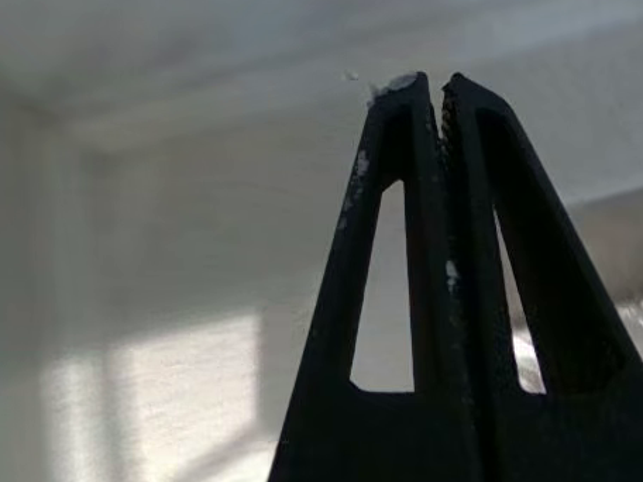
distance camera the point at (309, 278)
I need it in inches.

Around 17.5 inches.

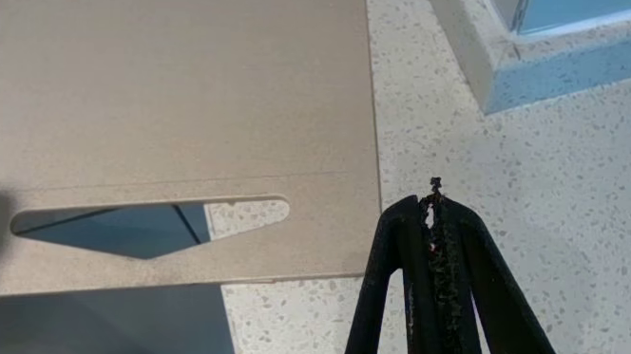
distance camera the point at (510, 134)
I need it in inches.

Around 14.8 inches.

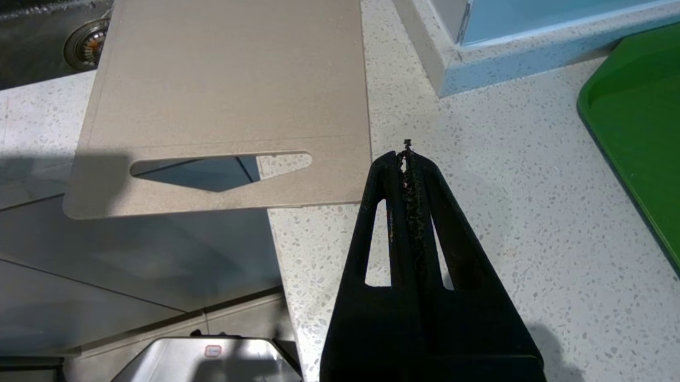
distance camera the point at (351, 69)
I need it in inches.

Around 15.6 inches.

